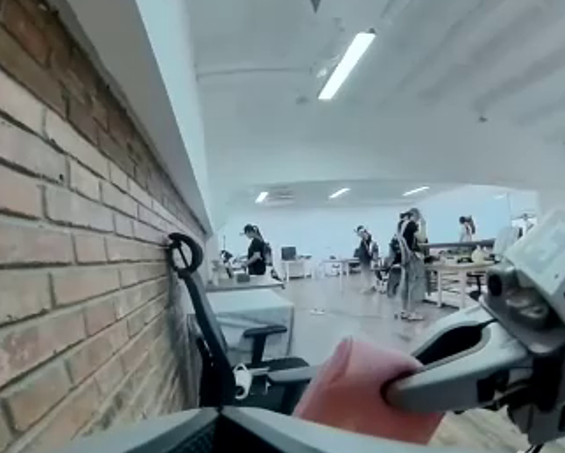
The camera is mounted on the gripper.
Query: Camera-to-point (129, 381) range?
Result: 44.6 centimeters
Query: What is the true 3D distance from point (164, 129) to point (245, 378)?
Result: 105.0 centimeters
Query: Work out how far point (238, 212) is from the camera's viewpoint.
Result: 484.6 centimeters
